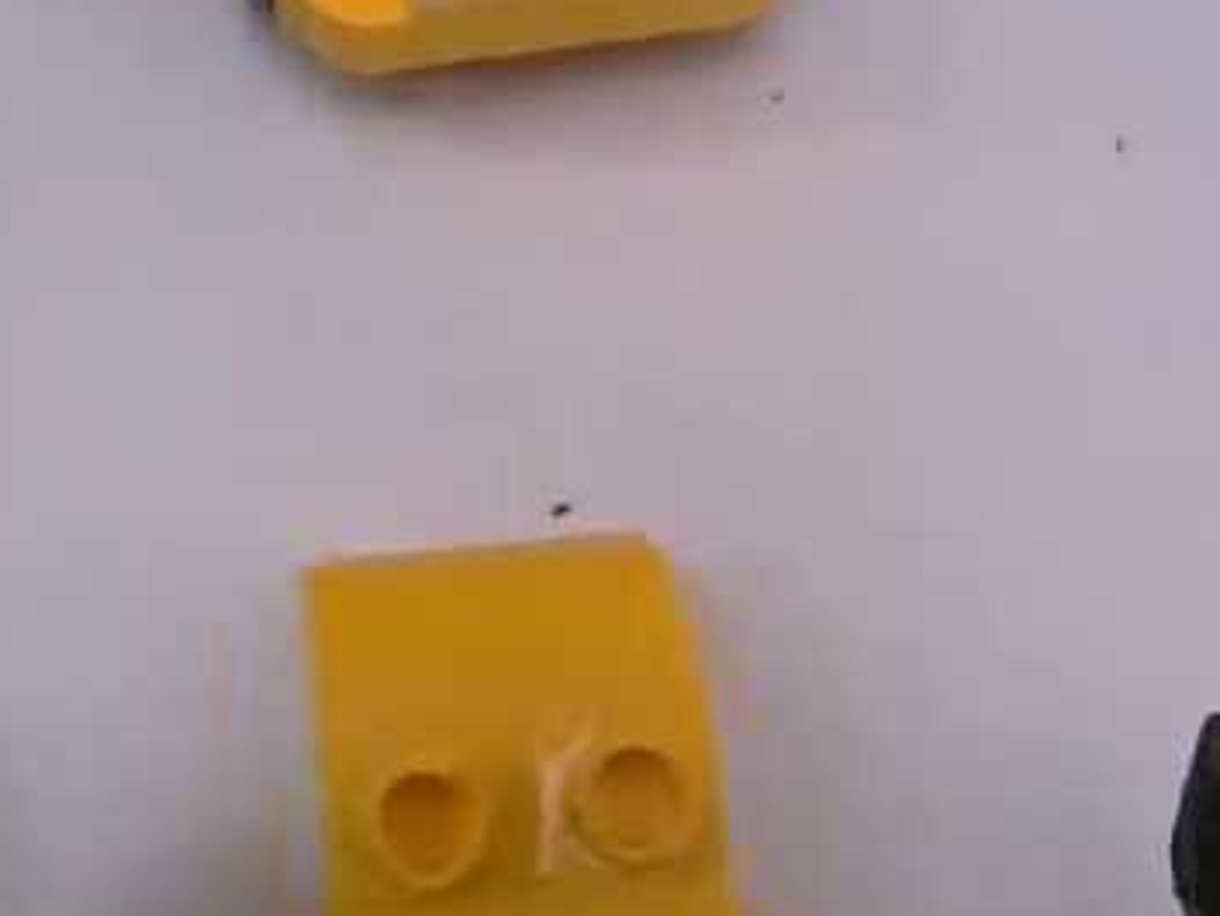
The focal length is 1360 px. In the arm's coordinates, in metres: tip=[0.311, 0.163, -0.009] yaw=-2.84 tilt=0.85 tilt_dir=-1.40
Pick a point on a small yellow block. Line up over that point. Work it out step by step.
Small yellow block: pixel (527, 672)
Spot straight below the gripper: (511, 806)
Gap right in the image ≈ 0.002 m
Gap up in the image ≈ 0.010 m
Image right, in the arm's axes = (cos(yaw), sin(yaw)) = (cos(-2.84), sin(-2.84)) = (-0.955, -0.297)
Image up, in the arm's axes = (-sin(yaw), cos(yaw)) = (0.297, -0.955)
Move = gap right × image right + gap up × image up = 0.002 × (-0.955, -0.297) + 0.010 × (0.297, -0.955) = (0.001, -0.010) m
New position = tip + move = (0.311, 0.163) + (0.001, -0.010) = (0.312, 0.153) m
Length of the move = √(0.001² + (-0.010)²) = 0.010 m
Lined up before the move (within 0.02 m)? 0.010 < 0.02, so yes
